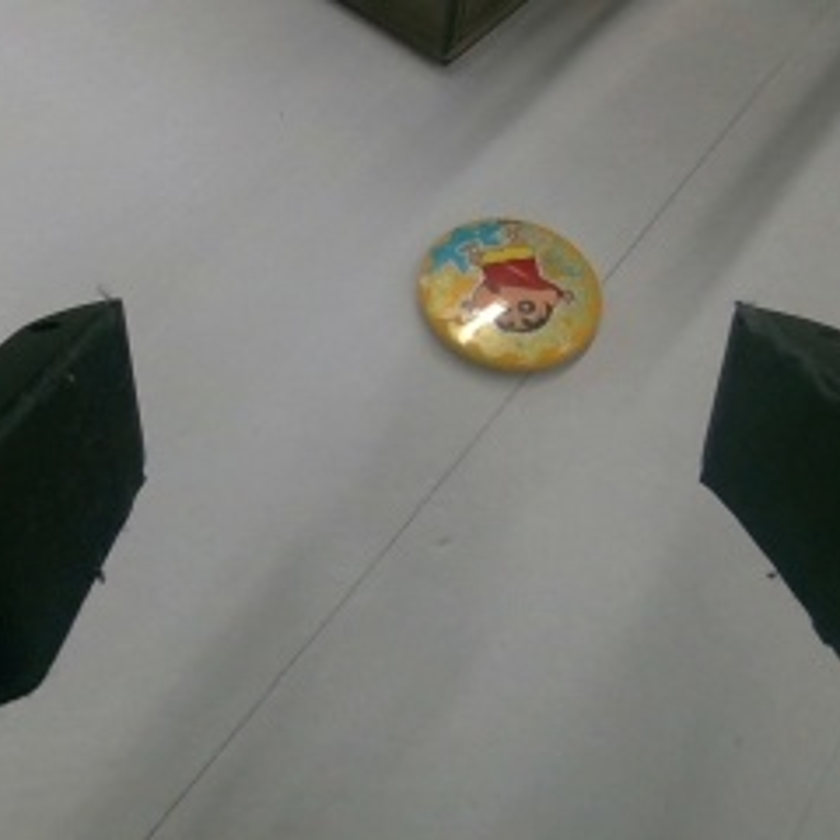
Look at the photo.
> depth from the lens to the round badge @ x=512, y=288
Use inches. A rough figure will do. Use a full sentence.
The distance from the camera to the round badge @ x=512, y=288 comes out to 7 inches.
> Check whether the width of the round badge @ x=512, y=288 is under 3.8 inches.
yep
